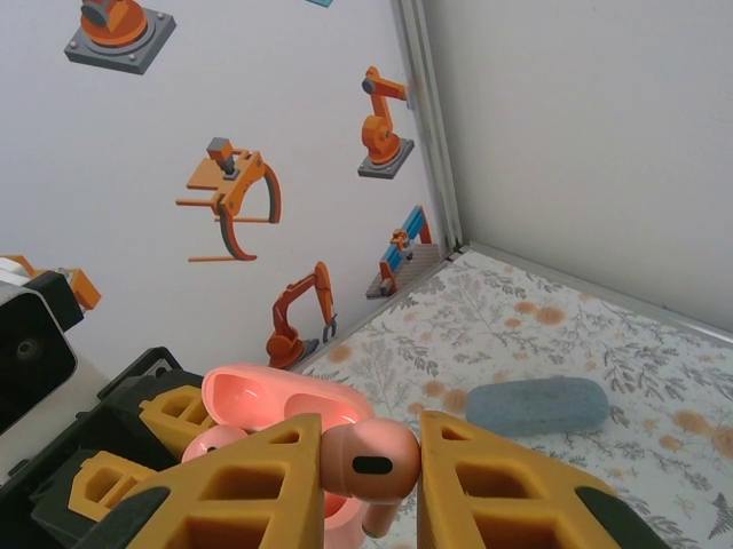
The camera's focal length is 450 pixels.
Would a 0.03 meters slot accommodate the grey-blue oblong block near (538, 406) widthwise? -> no
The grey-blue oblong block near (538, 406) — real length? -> 0.160 meters
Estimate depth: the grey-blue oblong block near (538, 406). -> 0.518 meters
